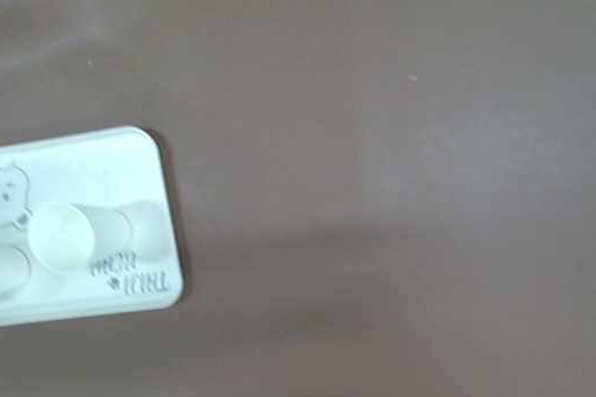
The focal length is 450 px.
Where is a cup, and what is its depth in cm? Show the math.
Pixel: (69, 236)
Endpoints: (79, 205), (79, 270)
Size in pixels = 270 - 205 = 65 px
Actual size ~ 7.0 cm
Distance from the camera = focal length * actual size / size in pixels = 450 * 7.0 / 65 = 48.5 cm
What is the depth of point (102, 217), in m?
0.51
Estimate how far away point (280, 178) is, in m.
0.52
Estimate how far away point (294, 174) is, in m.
0.52
